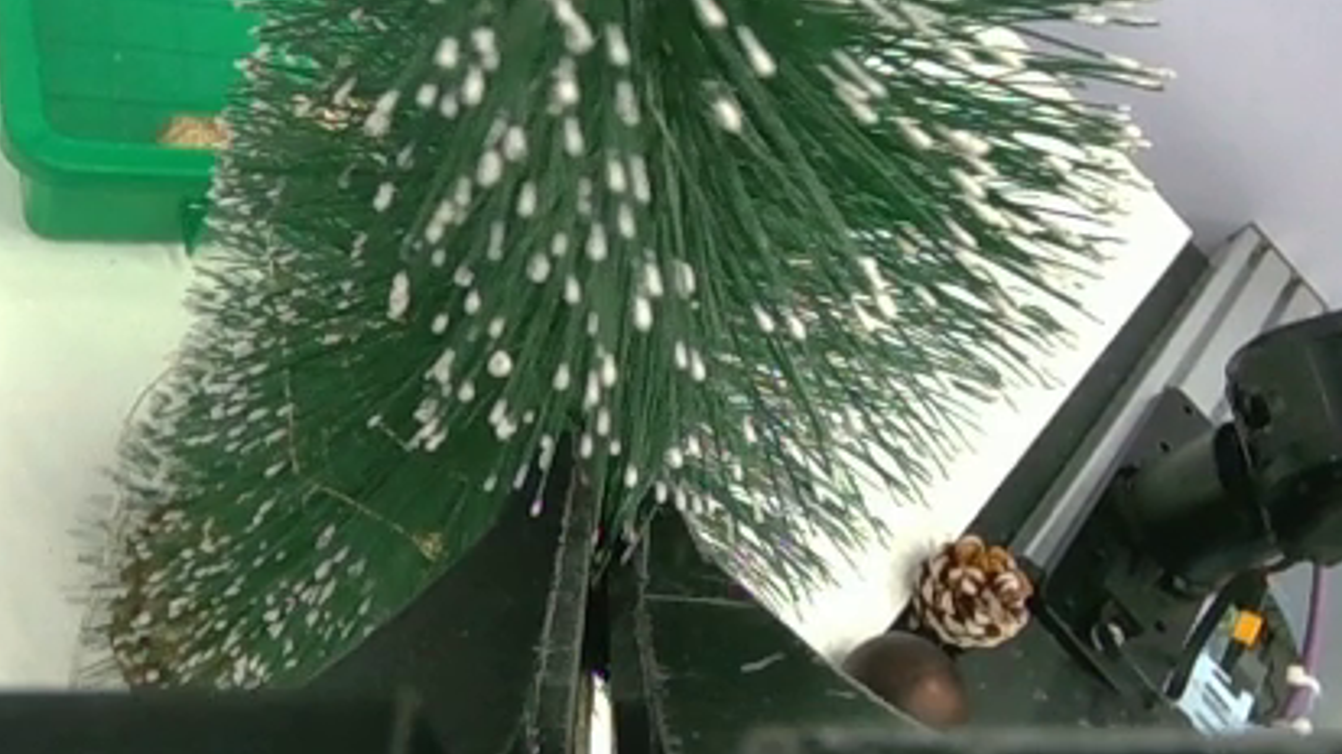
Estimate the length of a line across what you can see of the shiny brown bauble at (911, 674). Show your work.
True size ≈ 4.4 cm
Endpoints: (857, 647), (967, 702)
Apparent size = √((967 - 857)² + (702 - 647)²) = 123 px
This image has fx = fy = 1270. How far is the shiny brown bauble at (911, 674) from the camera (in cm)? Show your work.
Depth = focal length × true size / apparent size = 1270 × 4.4 / 123 = 45.4 cm
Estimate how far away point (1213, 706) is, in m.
0.57
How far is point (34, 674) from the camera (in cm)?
34.7
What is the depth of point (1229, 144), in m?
0.81
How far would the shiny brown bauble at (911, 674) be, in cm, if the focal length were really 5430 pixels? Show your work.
Depth = focal length × true size / apparent size = 5430 × 4.4 / 123 = 194.2 cm
